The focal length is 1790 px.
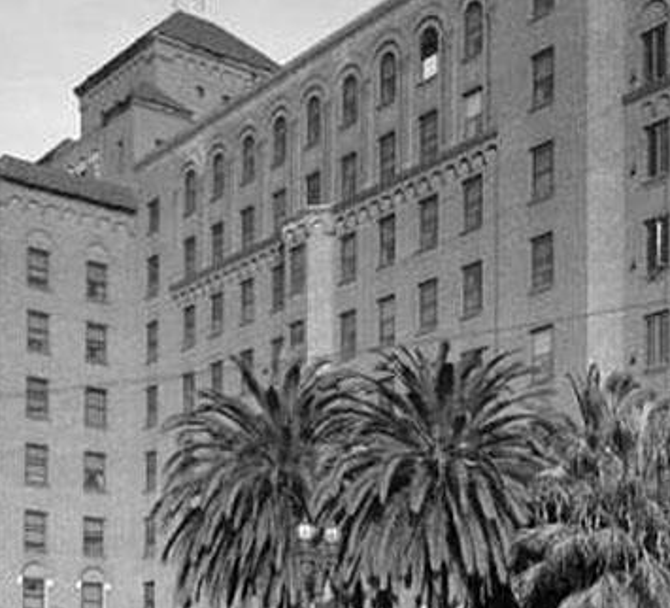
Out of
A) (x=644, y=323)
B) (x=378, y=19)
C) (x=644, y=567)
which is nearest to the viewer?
(x=644, y=567)

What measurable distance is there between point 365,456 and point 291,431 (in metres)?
3.57

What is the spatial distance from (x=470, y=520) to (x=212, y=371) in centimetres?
3284

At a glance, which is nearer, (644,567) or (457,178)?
(644,567)

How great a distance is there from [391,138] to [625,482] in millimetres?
26708

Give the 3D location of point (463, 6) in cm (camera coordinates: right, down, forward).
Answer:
(466, -1082, 6575)

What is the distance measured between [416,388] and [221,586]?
27.5 ft

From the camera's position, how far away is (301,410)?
50368 mm

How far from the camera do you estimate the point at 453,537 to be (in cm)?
4671

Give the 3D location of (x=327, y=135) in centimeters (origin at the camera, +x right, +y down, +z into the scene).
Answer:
(-31, -683, 7265)

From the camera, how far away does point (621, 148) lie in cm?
5962

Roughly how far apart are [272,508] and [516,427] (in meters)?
7.05

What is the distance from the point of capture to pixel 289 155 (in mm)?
74753

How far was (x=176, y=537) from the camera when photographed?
169ft

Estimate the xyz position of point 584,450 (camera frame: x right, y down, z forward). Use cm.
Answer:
(640, 377, 4615)

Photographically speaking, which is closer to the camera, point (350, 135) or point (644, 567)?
point (644, 567)

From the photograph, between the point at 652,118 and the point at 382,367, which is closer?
the point at 382,367

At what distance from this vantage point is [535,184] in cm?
6147

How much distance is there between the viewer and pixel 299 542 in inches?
1870

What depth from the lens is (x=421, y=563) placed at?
1833 inches

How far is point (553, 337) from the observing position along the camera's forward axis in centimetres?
5955

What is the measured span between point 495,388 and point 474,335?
1546 cm

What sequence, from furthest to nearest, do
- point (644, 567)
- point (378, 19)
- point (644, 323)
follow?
point (378, 19), point (644, 323), point (644, 567)
